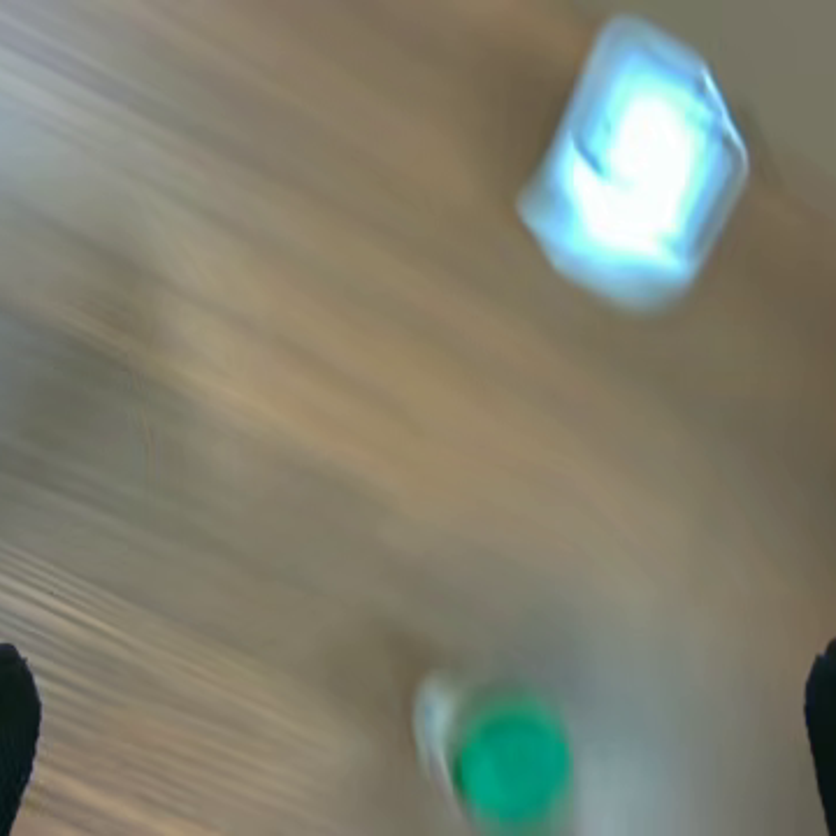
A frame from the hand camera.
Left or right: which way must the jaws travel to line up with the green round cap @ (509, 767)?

I'm going with right.

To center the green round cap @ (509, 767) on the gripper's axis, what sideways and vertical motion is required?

It's 4.4cm to the right and 27.2cm down in the gripper's frame.

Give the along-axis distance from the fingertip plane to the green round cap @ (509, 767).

Approx. 20.9cm.

